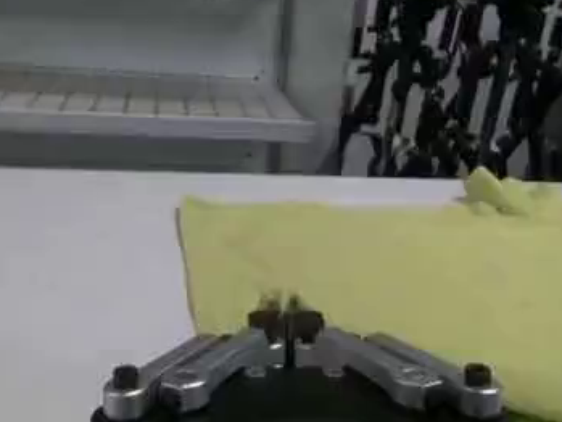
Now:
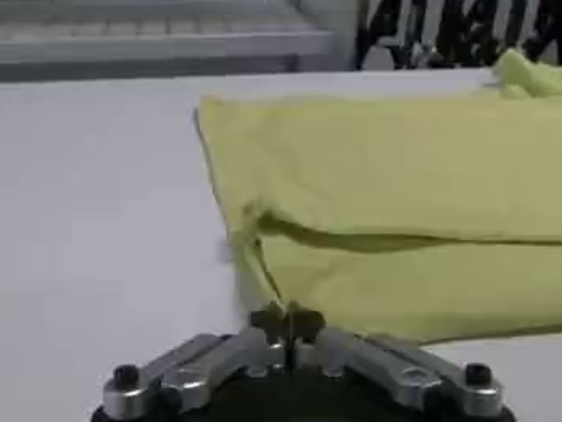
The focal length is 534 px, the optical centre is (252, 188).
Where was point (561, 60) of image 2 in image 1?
[532, 159]
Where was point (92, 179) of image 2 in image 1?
[67, 288]
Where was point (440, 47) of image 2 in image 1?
[419, 141]
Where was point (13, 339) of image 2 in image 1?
out of view
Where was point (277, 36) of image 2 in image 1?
[262, 122]
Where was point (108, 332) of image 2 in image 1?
out of view
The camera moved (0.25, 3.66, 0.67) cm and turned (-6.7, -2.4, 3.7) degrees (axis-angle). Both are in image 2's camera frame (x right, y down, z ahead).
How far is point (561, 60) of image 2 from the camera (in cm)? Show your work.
Match in image 1: (532, 159)
Lens distortion: small
With the camera's turn undone = (532, 159) rotated by (6.7, 2.4, -3.7) degrees = (561, 75)
Shift in y = 75 - 60 = 15 px
Pixels from centre = 75 - 188 = -113 px
Depth = (focal length * move down - pixels from centre * move ahead) / shift = (534 * 3.66 - (-113) * 0.67) / 15 = (1954.44 - (-75.71)) / 15 = 2030.15 / 15 = 135.3 cm
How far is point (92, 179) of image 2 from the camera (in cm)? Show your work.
Match in image 1: (67, 288)
Lens distortion: small
With the camera's turn undone = (67, 288) rotated by (6.7, 2.4, -3.7) degrees = (99, 234)
Shift in y = 234 - 179 = 55 px
Pixels from centre = 234 - 188 = 46 px
Depth = (focal length * move down - pixels from centre * move ahead) / shift = (534 * 3.66 - 46 * 0.67) / 55 = (1954.44 - 30.82) / 55 = 1923.62 / 55 = 35.0 cm
